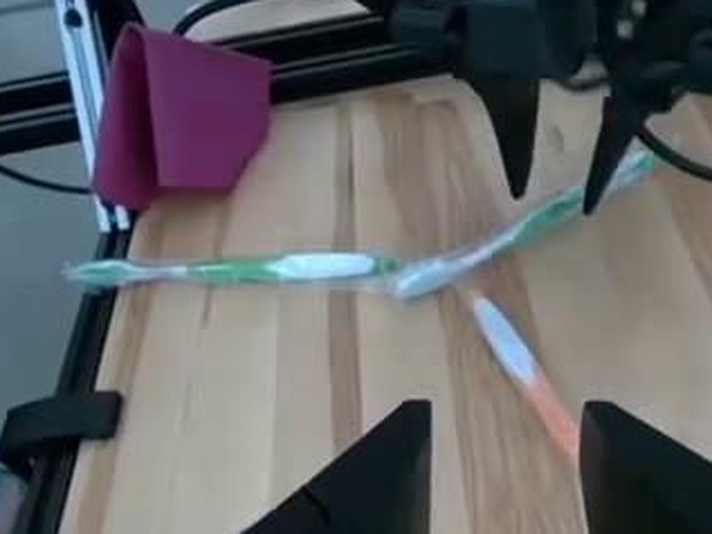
I want the one farther from the camera, the spot at pixel x=324, y=238 or the spot at pixel x=553, y=375.
Answer: spot at pixel x=324, y=238
Where along the depth axis is the spot at pixel x=373, y=48, counting from the camera? Use inches. No need to be exact. Leave out the unit.
Answer: 21
How far is the spot at pixel x=259, y=290 from me, looking through this camera? Use inches. No need to be exact. Leave out the unit.
Answer: 16
Range to the spot at pixel x=524, y=254? Use inches. No need to be exact. Leave out the unit.
Answer: 15
Compute the depth of the spot at pixel x=526, y=256 in camera coordinates. Use inches. No need to be exact. Leave out the unit.
Answer: 15
Judge whether the spot at pixel x=108, y=490 lies more than 7 inches away from the camera. (yes/no)
Answer: Yes
